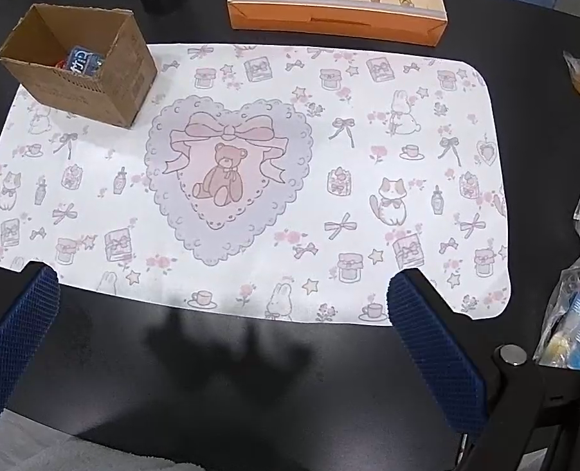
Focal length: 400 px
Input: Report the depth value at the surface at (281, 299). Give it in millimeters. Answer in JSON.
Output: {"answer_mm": 481}
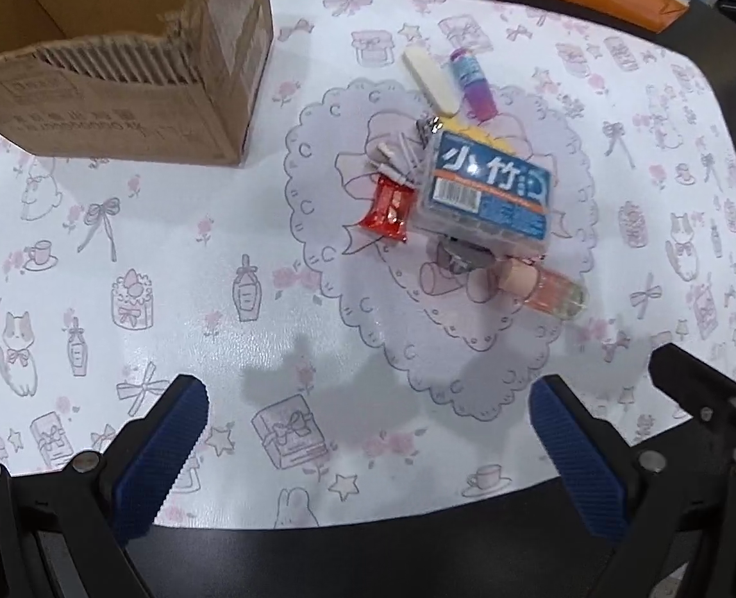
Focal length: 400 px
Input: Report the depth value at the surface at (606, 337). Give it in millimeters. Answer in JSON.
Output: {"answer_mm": 257}
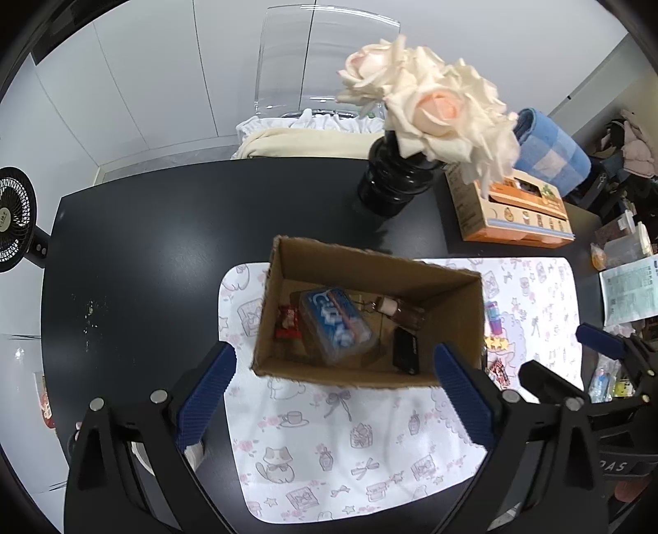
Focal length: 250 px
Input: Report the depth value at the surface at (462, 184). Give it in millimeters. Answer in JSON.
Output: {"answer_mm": 372}
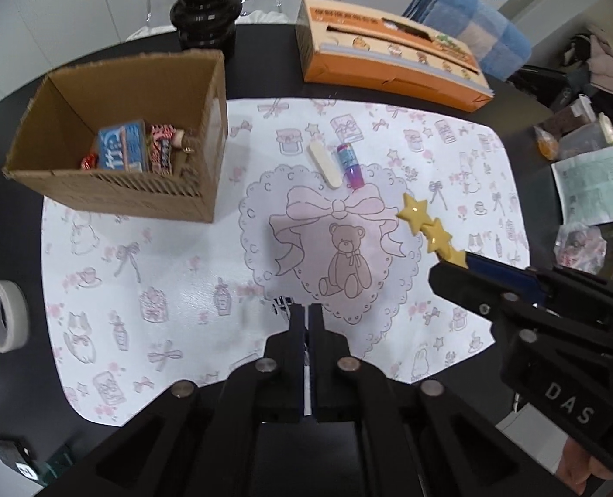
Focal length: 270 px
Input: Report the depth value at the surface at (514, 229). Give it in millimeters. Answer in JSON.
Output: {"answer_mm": 393}
